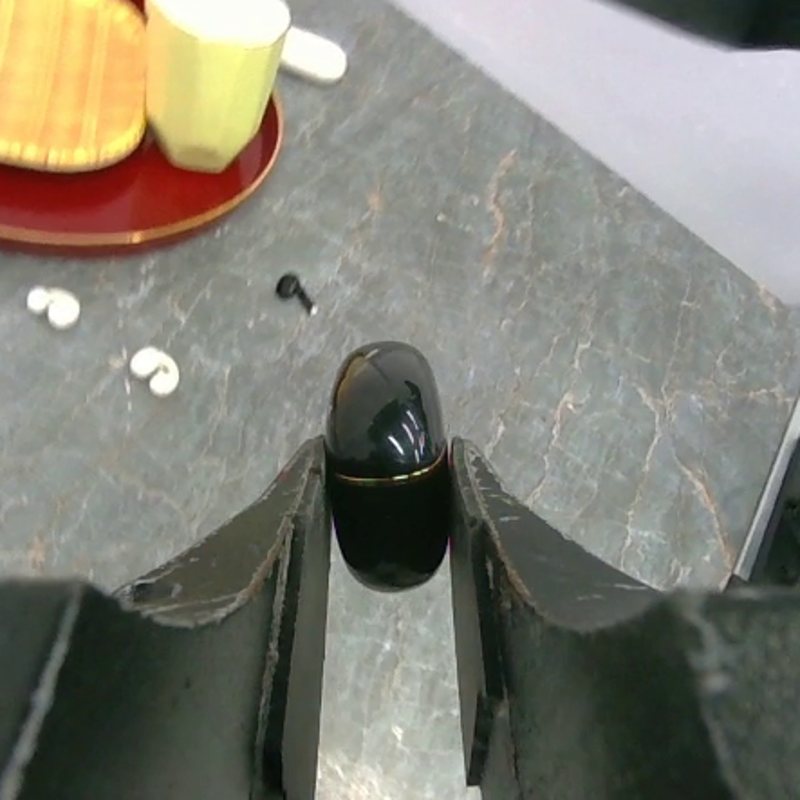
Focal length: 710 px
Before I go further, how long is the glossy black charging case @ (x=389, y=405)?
Best guess, 49 mm.

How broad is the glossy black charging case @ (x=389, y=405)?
23 mm, roughly.

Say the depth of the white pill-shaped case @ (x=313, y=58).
About 609 mm from the camera.

